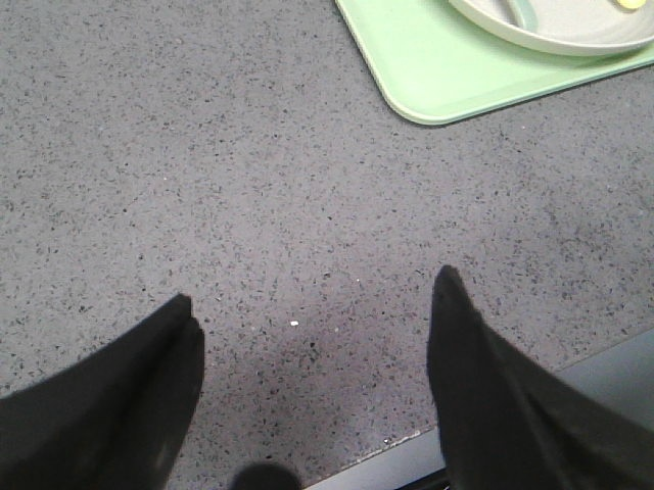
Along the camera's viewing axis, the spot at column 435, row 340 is 11.7 centimetres out.
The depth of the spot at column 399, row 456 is 25.3 centimetres.
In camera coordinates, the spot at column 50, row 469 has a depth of 6.2 centimetres.
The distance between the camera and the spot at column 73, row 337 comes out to 27.0 centimetres.
